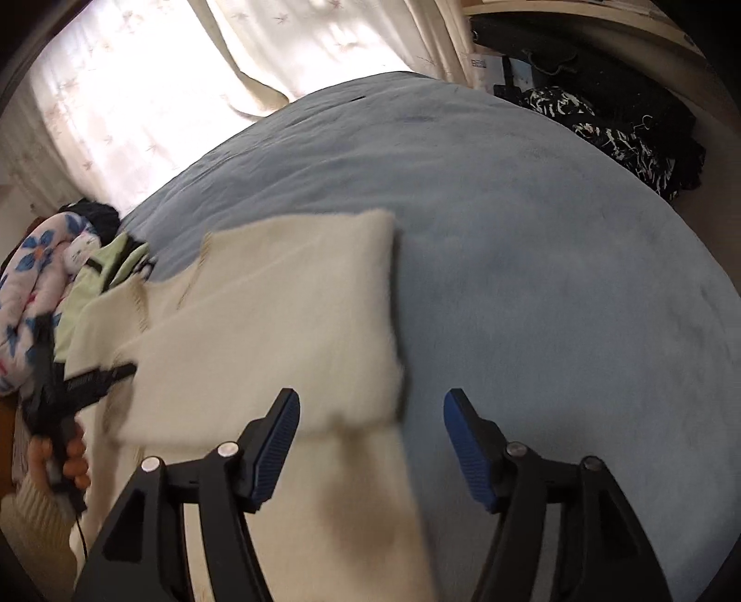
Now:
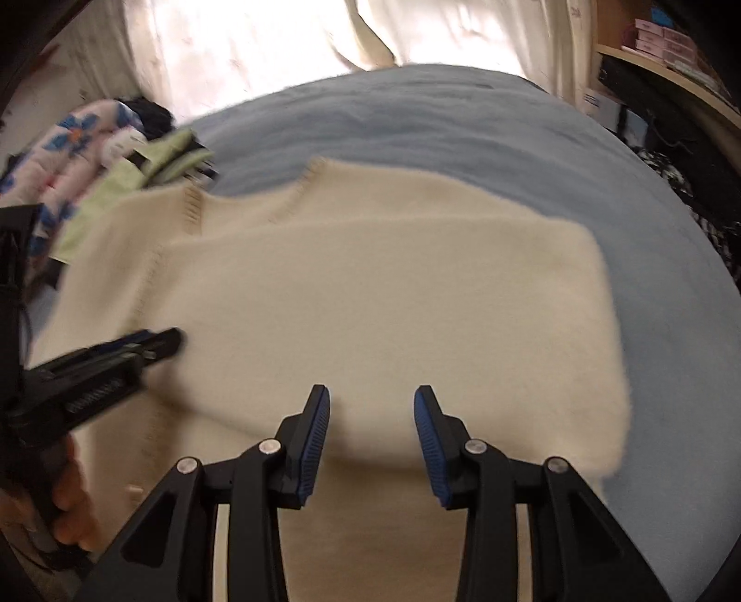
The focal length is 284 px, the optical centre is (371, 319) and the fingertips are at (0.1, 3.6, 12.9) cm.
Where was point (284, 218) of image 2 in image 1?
[192, 289]
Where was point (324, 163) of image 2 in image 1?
[212, 236]
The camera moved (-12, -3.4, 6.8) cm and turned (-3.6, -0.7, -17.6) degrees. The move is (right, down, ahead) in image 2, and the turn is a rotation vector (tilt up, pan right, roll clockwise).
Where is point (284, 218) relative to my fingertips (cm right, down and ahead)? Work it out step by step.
Match in image 1: (192, 289)
Lens distortion: too large to triangulate
Estimated depth ~ 23.0 cm
Right of the camera ~ -7.7 cm
Down from the camera ~ -8.8 cm
From the fingertips = (right, down, depth) - fingertips = (-7.7, -8.8, 23.0) - (0.1, 3.6, 12.9) = (-7.8, -12.4, 10.1) cm
Between the fingers? no
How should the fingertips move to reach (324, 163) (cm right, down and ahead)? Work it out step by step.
Match in image 1: (212, 236)
Lens distortion: too large to triangulate
Estimated depth ~ 25.8 cm
Right of the camera ~ -4.8 cm
Down from the camera ~ -16.1 cm
From the fingertips = (right, down, depth) - fingertips = (-4.8, -16.1, 25.8) - (0.1, 3.6, 12.9) = (-4.9, -19.7, 12.9) cm
Between the fingers? no
